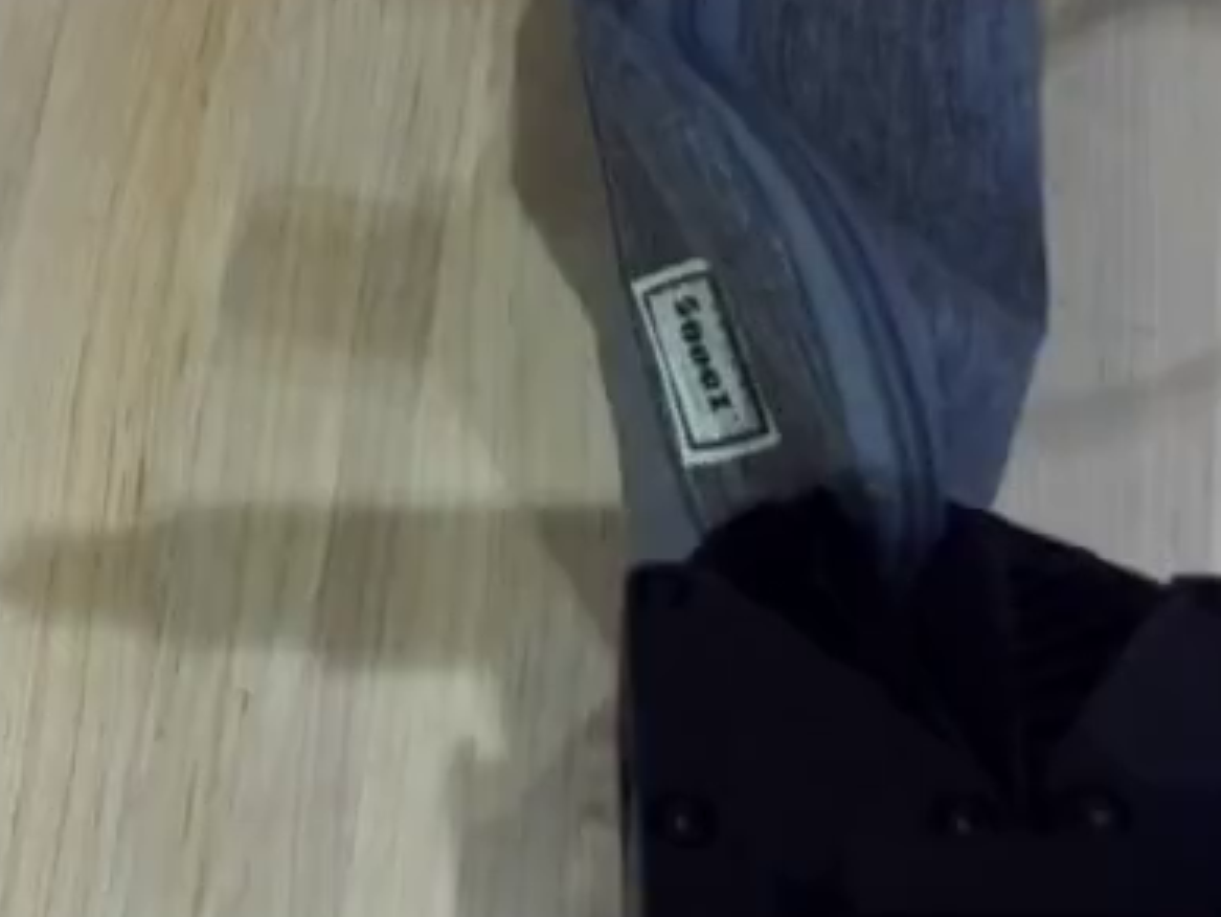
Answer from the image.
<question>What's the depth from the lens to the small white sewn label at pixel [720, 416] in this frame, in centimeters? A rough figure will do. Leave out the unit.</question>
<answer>18</answer>
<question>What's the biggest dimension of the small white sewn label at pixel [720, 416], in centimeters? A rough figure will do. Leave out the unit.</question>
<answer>3</answer>
